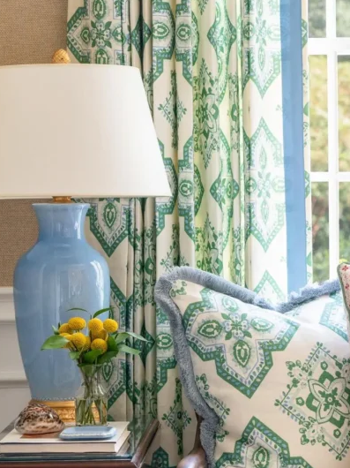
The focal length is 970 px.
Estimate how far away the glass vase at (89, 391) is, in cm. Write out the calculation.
Endpoints: (91, 365), (91, 425)
Real size ≈ 13.4 cm
Size in the image = 425 - 365 = 60 px
Distance from the camera = focal length * real size / size in the image = 970 * 13.4 / 60 = 216.6 cm
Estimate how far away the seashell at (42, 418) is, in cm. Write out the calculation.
Endpoints: (15, 425), (64, 425)
Real size ≈ 10.8 cm
Size in the image = 64 - 15 = 49 px
Distance from the camera = focal length * real size / size in the image = 970 * 10.8 / 49 = 213.8 cm
